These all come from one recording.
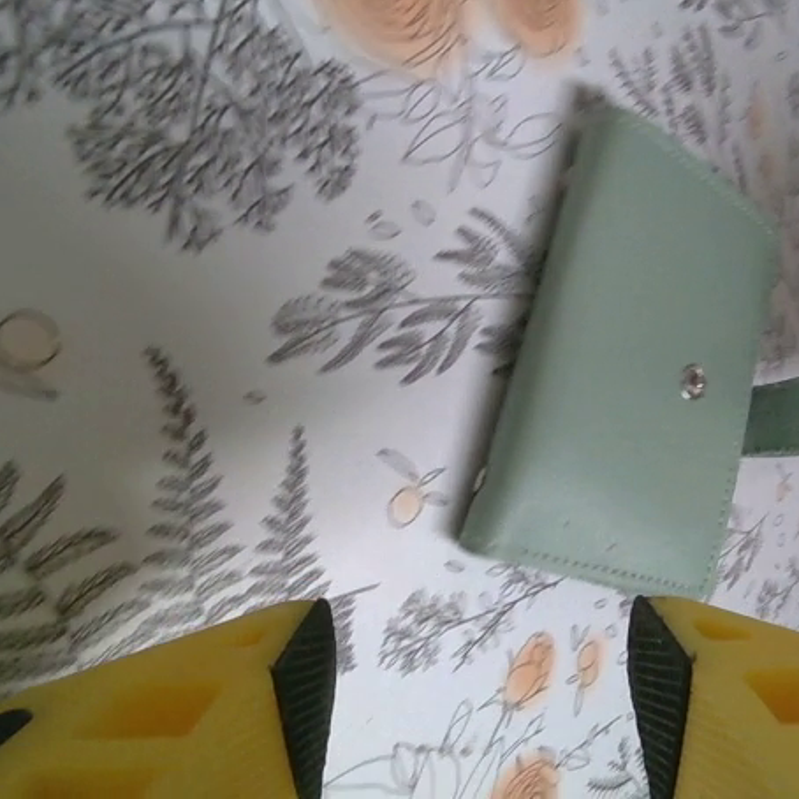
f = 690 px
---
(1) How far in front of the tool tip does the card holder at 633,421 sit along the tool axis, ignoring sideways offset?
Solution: Approximately 69 millimeters.
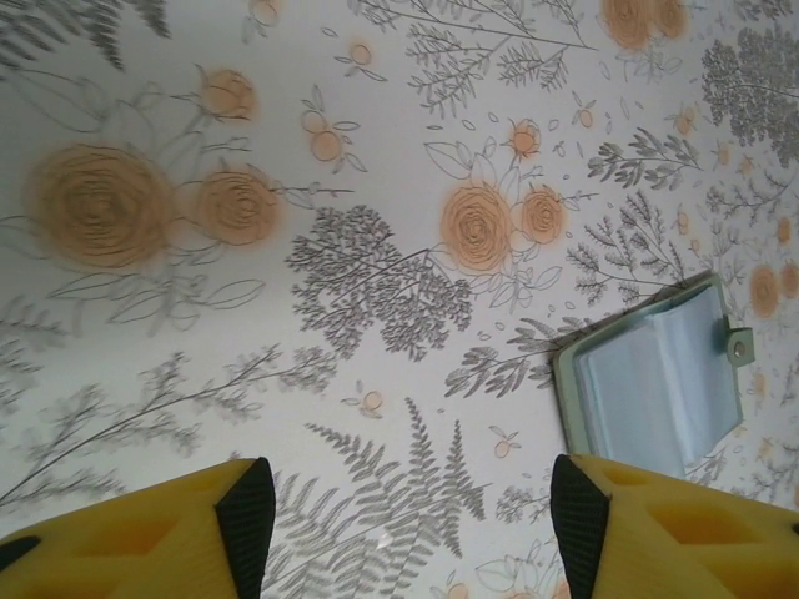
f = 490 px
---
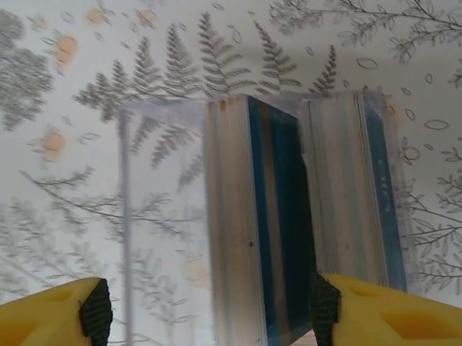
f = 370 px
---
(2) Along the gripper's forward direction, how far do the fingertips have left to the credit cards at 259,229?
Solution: Approximately 27 millimeters.
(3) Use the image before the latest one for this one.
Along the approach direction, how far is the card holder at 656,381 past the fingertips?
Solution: Approximately 149 millimeters.
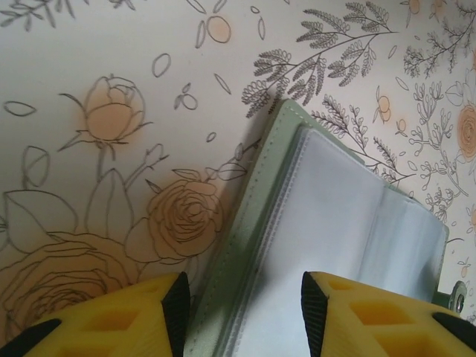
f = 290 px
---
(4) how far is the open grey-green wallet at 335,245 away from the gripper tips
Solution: Approximately 54 millimeters.
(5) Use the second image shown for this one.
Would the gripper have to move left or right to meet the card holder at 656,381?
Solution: Right.
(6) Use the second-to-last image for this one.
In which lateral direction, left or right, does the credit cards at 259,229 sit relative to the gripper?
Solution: Right.
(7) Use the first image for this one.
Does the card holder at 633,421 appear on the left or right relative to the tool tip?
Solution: Right.
